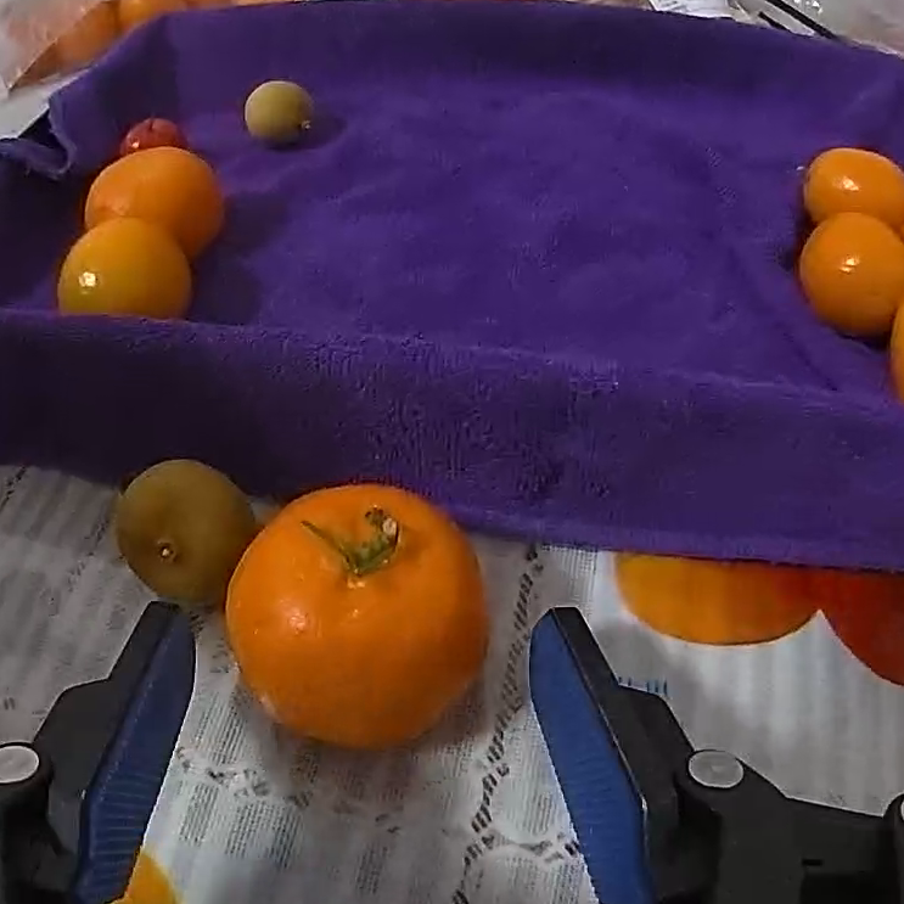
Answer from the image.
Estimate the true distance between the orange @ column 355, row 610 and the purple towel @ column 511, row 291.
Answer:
approx. 0.111 m
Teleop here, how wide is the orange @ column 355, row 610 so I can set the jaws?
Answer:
approx. 0.039 m
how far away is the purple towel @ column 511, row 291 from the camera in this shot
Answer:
approx. 0.187 m
